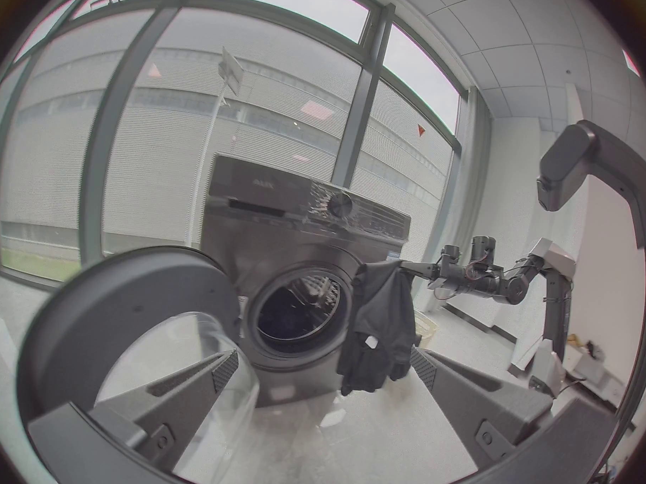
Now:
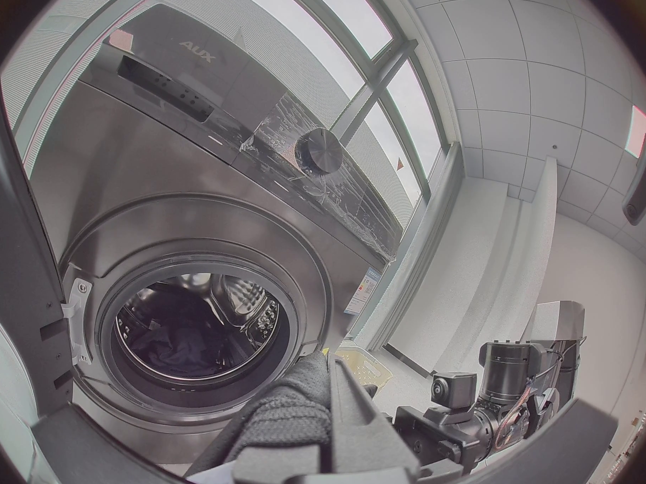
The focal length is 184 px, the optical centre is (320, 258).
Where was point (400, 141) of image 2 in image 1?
[415, 107]
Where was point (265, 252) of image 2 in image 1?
[324, 261]
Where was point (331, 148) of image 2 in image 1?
[344, 202]
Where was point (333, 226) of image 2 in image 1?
[357, 237]
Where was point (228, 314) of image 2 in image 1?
[306, 297]
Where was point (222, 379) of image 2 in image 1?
[312, 335]
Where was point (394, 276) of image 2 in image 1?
[441, 237]
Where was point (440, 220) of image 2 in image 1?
[478, 171]
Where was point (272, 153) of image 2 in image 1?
[315, 217]
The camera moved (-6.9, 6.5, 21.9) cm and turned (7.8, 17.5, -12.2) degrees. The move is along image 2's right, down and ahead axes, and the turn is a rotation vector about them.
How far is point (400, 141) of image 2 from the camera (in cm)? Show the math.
Match in image 1: (415, 107)
Lens distortion: too large to triangulate
Depth: about 137.4 cm
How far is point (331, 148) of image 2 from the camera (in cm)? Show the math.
Match in image 1: (344, 202)
Lens distortion: too large to triangulate
Depth: about 21.6 cm
